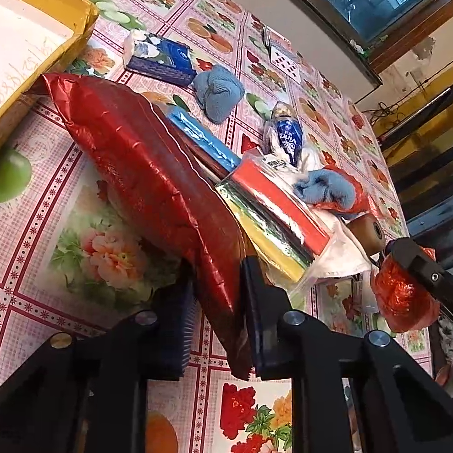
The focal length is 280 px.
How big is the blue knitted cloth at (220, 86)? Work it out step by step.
Real size ~ 4.7 cm
Edge pixels: (200, 107), (233, 74)
Apparent size = sqrt((233 - 200)**2 + (107 - 74)**2) = 47 px
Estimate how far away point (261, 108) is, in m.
0.37
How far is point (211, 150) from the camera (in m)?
0.19
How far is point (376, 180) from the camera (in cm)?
56.7
